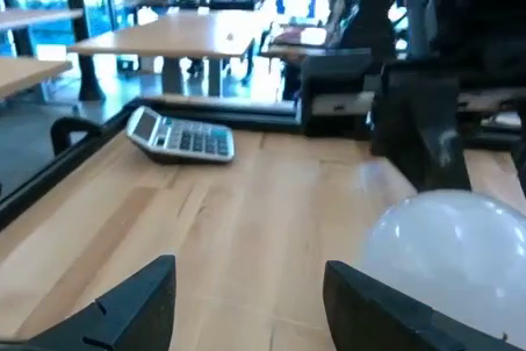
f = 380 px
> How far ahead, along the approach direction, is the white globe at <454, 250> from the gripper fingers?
27 mm
